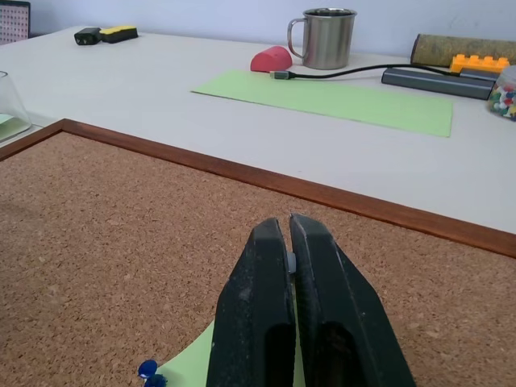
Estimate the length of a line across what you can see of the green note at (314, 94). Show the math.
Physical span ≈ 28.8 cm
Opposite edges: (215, 78), (450, 118)
Apparent span = sqrt((450 - 215)^2 + (118 - 78)^2) = 238 px
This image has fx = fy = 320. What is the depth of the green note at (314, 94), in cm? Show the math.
Distance from the camera = focal length * physical span / apparent span = 320 * 28.8 / 238 = 38.7 cm
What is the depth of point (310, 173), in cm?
24.5
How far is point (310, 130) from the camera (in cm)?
30.4
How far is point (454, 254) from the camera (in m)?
0.166
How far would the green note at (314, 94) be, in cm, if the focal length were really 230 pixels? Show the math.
Distance from the camera = focal length * physical span / apparent span = 230 * 28.8 / 238 = 27.8 cm
